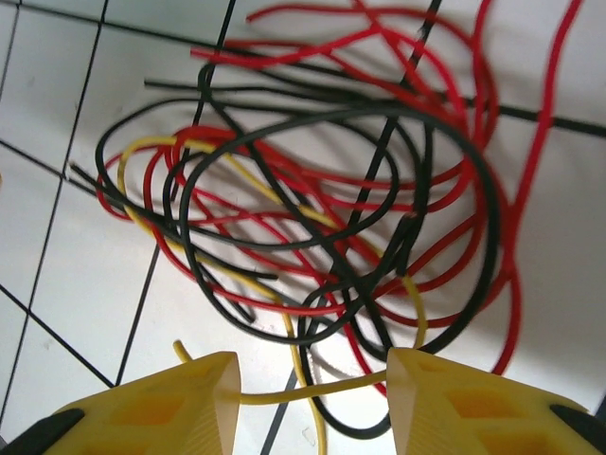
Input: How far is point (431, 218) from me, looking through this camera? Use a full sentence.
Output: In this image, the depth of point (431, 218) is roughly 14 cm.
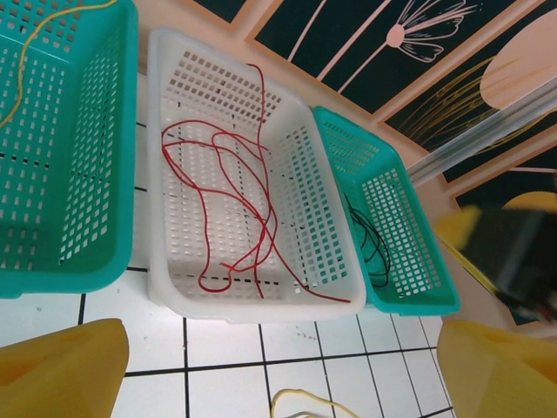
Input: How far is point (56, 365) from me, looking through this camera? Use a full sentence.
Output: In this image, the depth of point (56, 365) is roughly 7 cm.
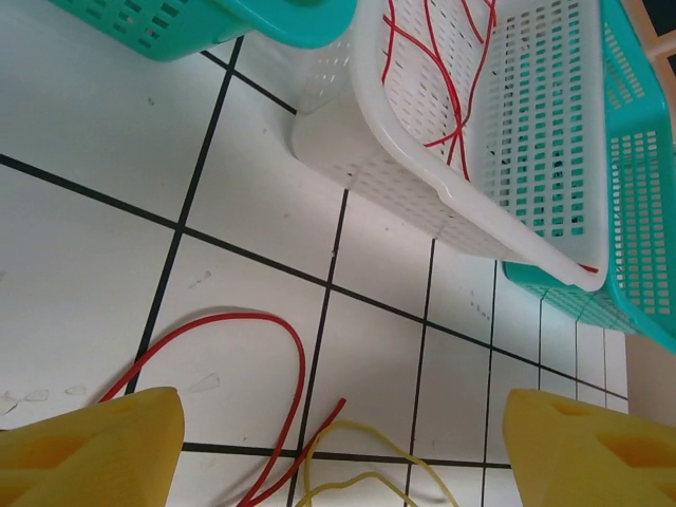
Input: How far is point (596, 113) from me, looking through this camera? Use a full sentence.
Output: In this image, the depth of point (596, 113) is roughly 34 cm.
